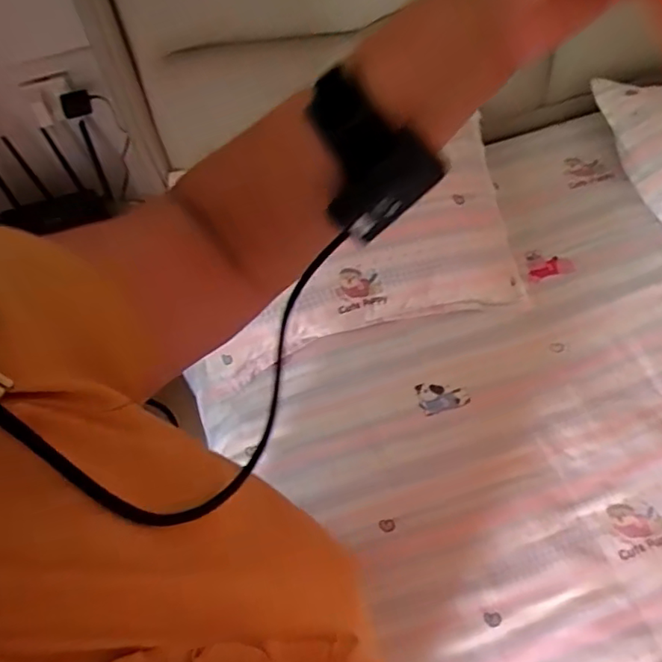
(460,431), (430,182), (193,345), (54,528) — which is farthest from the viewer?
(460,431)

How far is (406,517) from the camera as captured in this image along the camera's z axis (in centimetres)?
97.6

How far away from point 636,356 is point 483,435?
0.35m

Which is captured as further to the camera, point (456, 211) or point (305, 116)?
point (456, 211)

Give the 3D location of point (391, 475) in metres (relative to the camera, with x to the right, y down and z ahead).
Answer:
(0.107, 0.258, 1.023)

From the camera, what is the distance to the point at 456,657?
0.87 metres

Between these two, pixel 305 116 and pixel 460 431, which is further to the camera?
pixel 460 431

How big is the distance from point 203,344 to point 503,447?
76.7 centimetres

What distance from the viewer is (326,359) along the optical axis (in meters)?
1.14

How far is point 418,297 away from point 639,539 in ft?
1.84

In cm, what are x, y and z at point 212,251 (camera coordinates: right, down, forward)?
(-7.9, -5.3, 38.3)

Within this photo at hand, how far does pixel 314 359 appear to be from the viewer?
1137 millimetres

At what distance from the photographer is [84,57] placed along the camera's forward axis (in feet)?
3.85

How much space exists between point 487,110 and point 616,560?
942 millimetres

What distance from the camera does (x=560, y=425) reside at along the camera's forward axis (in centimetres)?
103.4

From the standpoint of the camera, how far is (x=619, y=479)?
0.98 meters

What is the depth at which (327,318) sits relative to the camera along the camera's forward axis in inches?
43.25

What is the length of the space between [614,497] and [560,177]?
2.384 ft

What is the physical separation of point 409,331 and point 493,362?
0.17 metres

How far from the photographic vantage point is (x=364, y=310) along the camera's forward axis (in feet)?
3.67

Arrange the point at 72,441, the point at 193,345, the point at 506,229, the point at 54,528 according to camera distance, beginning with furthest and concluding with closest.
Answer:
the point at 506,229 → the point at 193,345 → the point at 72,441 → the point at 54,528

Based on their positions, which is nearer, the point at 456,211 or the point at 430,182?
the point at 430,182

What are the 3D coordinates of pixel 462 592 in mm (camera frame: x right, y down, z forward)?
(210, 417, 913)
